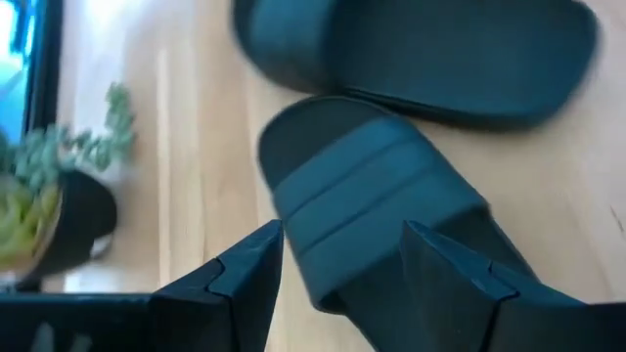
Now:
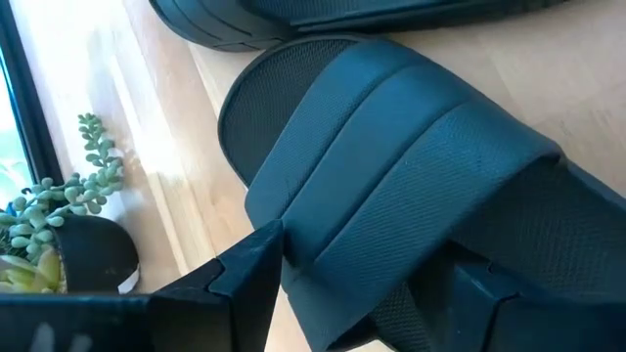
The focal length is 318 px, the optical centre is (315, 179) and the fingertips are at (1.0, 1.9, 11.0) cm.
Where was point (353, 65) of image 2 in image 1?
[381, 129]
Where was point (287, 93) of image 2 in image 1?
[325, 130]
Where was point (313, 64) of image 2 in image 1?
[351, 118]
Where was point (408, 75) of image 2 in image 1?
[411, 147]
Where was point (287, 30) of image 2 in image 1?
[335, 87]
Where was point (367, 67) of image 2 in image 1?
[389, 134]
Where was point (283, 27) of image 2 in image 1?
[334, 84]
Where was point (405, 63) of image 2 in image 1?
[413, 138]
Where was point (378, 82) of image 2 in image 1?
[390, 146]
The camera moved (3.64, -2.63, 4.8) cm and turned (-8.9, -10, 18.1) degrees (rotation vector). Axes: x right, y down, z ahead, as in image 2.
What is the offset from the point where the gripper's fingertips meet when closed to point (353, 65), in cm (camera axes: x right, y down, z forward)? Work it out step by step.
Same point in image 1: (381, 129)
Lens distortion: small
Without the rotation = (381, 129) rotated by (8.9, 10, -18.1) degrees = (416, 44)
Shift in x = 416 - 353 = 63 px
Pixels from centre = 416 - 315 = 101 px
Depth = (focal length · move right - pixels from centre · move ahead) / shift = (318 · 3.64 - 101 · 4.8) / 63 = (1157.52 - 484.8) / 63 = 672.72 / 63 = 10.7 cm
Right of the camera = (x - centre x) · depth / focal length = (353 - 315) · 10.7 / 318 = 1.3 cm
Down from the camera = (y - centre y) · depth / focal length = (65 - 179) · 10.7 / 318 = -3.8 cm
Offset = (right, down, depth) - fingertips = (1.3, -3.8, 10.7) - (1.0, 1.9, 11.0) = (0.3, -5.7, -0.3) cm
Would closing now pinch that exact spot? no
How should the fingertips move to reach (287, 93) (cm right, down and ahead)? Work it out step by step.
Same point in image 1: (325, 130)
Lens distortion: small
Without the rotation = (325, 130) rotated by (8.9, 10, -18.1) degrees = (357, 67)
Shift in x = 357 - 287 = 70 px
Pixels from centre = 357 - 315 = 42 px
Depth = (focal length · move right - pixels from centre · move ahead) / shift = (318 · 3.64 - 42 · 4.8) / 70 = (1157.52 - 201.6) / 70 = 955.92 / 70 = 13.7 cm
Right of the camera = (x - centre x) · depth / focal length = (287 - 315) · 13.7 / 318 = -1.2 cm
Down from the camera = (y - centre y) · depth / focal length = (93 - 179) · 13.7 / 318 = -3.7 cm
Offset = (right, down, depth) - fingertips = (-1.2, -3.7, 13.7) - (1.0, 1.9, 11.0) = (-2.2, -5.6, 2.7) cm
Would closing now pinch that exact spot? no
